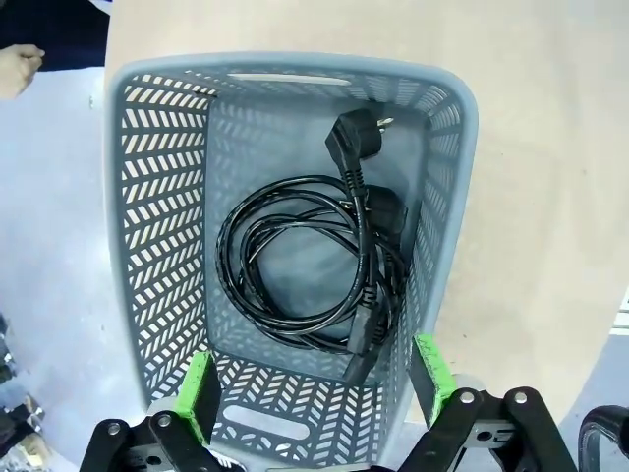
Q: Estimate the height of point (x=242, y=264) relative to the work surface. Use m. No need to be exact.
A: 0.02 meters
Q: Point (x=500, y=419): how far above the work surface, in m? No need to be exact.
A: 0.23 meters
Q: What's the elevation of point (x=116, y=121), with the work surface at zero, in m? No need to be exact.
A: 0.12 meters
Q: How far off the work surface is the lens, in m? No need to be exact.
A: 0.30 meters
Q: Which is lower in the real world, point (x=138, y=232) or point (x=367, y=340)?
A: point (x=367, y=340)
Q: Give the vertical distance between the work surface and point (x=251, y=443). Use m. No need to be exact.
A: 0.11 meters
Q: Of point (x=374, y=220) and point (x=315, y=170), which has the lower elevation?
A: point (x=315, y=170)
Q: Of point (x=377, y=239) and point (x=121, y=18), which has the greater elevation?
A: point (x=377, y=239)
